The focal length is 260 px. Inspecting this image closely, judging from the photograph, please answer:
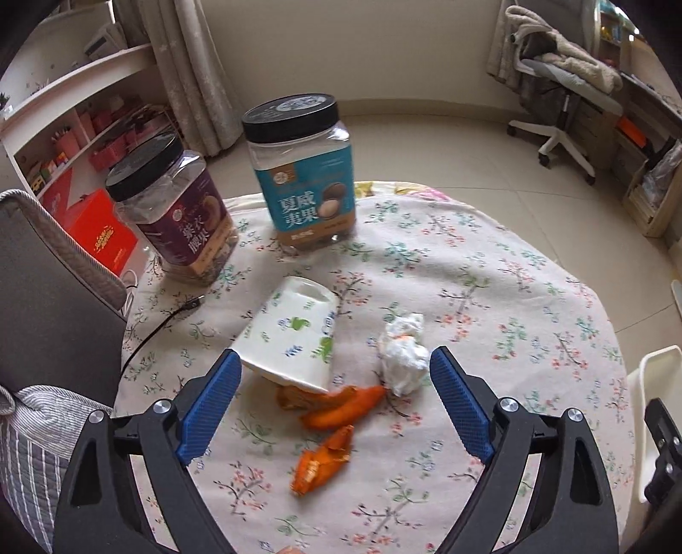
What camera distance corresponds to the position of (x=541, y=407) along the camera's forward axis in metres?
0.169

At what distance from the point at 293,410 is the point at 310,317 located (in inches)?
3.33

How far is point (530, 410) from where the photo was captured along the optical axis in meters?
0.171

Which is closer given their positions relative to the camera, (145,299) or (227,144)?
(145,299)

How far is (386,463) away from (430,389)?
0.074 meters

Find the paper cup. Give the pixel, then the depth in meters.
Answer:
(294, 337), 0.190 meters

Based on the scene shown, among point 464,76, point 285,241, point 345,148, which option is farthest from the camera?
point 464,76

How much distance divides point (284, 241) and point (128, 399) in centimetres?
26.9

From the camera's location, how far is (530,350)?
0.666 ft

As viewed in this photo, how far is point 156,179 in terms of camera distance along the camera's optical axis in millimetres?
185

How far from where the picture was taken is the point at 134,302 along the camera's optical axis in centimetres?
29.3

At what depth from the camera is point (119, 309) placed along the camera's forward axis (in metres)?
0.326

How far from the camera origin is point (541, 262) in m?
0.278

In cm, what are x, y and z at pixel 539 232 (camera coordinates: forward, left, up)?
(63.5, -64.3, 15.9)

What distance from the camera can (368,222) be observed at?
0.322 meters

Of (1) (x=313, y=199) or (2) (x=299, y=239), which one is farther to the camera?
(2) (x=299, y=239)

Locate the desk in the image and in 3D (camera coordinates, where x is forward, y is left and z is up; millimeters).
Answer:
(490, 298), at (243, -164, -18)

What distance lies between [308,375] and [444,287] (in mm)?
165

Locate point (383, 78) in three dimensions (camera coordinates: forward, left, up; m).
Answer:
(1.054, -0.252, 1.066)
